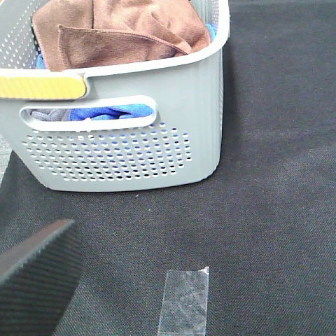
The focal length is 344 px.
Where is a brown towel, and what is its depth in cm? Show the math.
Location: (122, 28)
Edge pixels: (36, 37), (200, 19)
Apparent size = √((200 − 36)² + (37 − 19)²) = 165 px
Real size ≈ 22.6 cm
Depth = focal length × real size / apparent size = 344 × 22.6 / 165 = 47.1 cm
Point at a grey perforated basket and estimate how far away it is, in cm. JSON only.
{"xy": [136, 147], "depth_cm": 36.2}
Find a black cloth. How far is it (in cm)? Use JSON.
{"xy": [311, 140], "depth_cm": 47.4}
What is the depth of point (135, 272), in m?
0.366
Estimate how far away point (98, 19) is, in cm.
48.2
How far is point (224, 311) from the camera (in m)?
0.337
